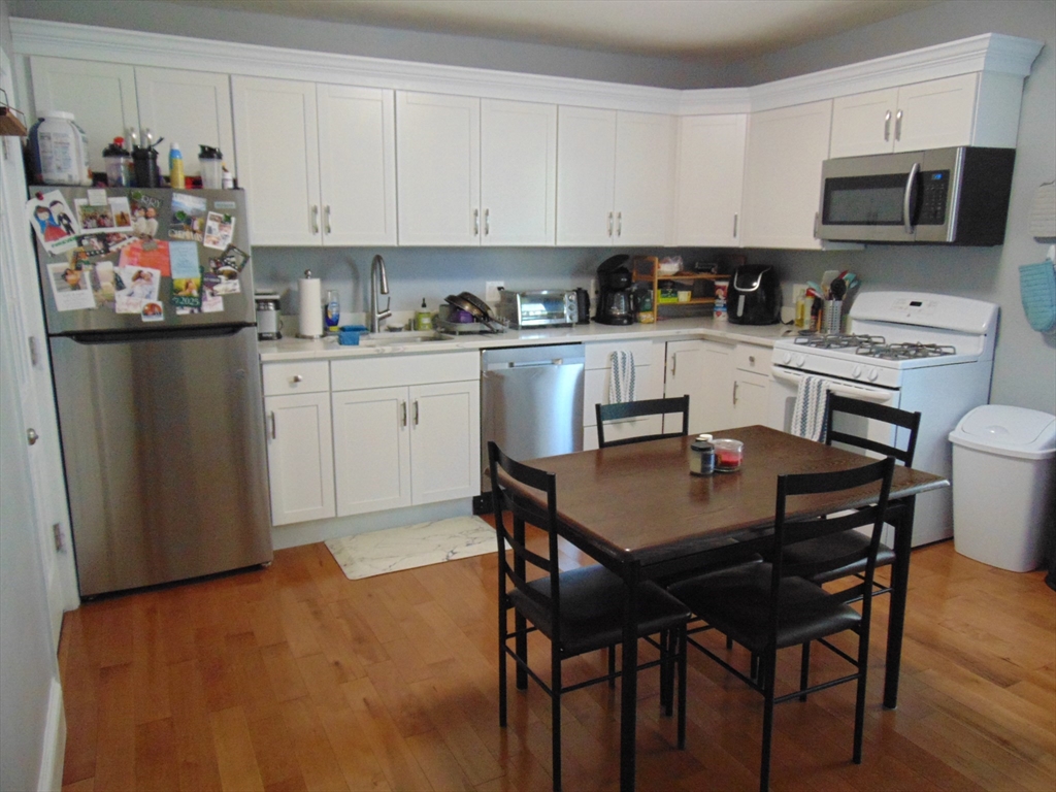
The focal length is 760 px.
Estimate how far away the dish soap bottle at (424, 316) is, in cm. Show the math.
Edges: (423, 297), (423, 330)
Physical size: about 18.4 cm
Size in pixels = 330 - 297 = 33 px
Distance = focal length * physical size / size in pixels = 760 * 18.4 / 33 = 423.8 cm
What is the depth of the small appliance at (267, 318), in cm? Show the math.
Edges: (266, 291), (269, 339)
Physical size: about 24.0 cm
Size in pixels = sqrt((269 - 266)^2 + (339 - 291)^2) = 48 px
Distance = focal length * physical size / size in pixels = 760 * 24.0 / 48 = 380.0 cm
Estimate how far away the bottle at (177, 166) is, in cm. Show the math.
Edges: (175, 143), (178, 189)
Physical size: about 18.3 cm
Size in pixels = sqrt((178 - 175)^2 + (189 - 143)^2) = 46 px
Distance = focal length * physical size / size in pixels = 760 * 18.3 / 46 = 302.3 cm
